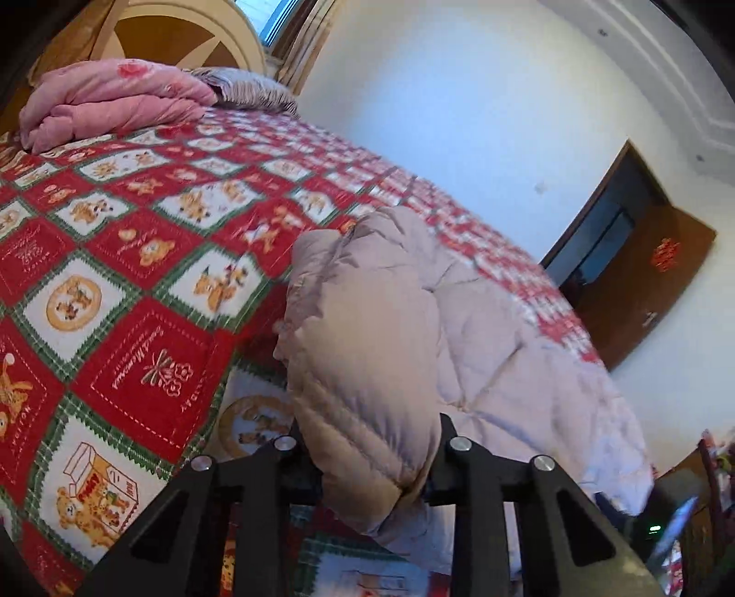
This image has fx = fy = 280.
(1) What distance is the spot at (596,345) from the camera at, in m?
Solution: About 2.01 m from the camera.
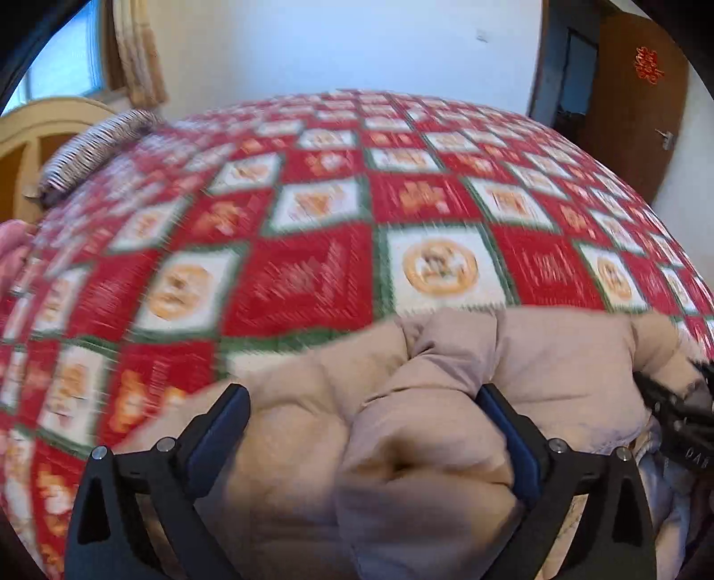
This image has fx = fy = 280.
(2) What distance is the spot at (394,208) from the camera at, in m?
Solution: About 0.22 m from the camera.
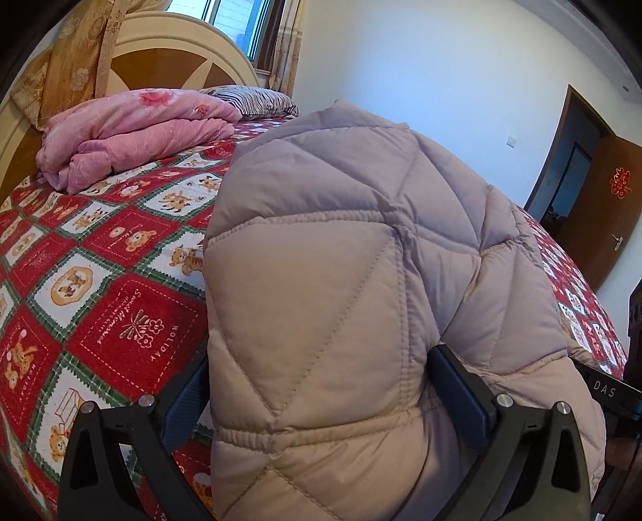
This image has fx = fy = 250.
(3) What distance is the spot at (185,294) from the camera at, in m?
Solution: About 0.18 m from the camera.
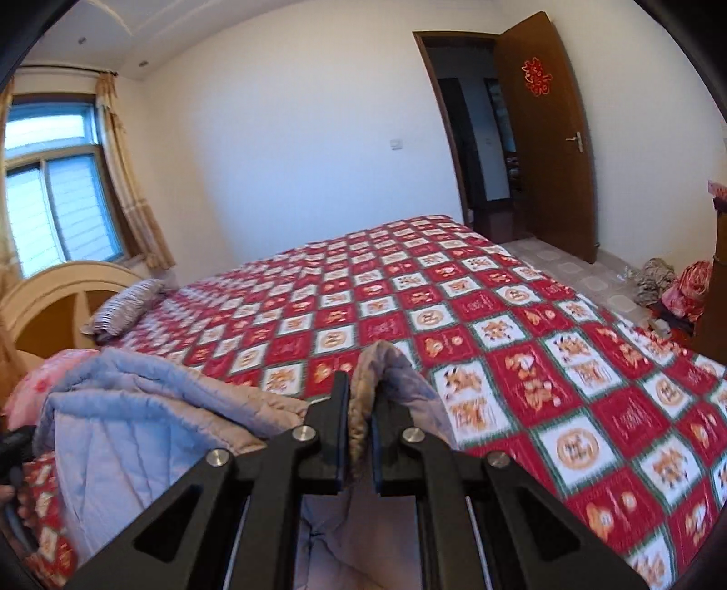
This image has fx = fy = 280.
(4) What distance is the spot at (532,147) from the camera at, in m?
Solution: About 1.78 m from the camera.
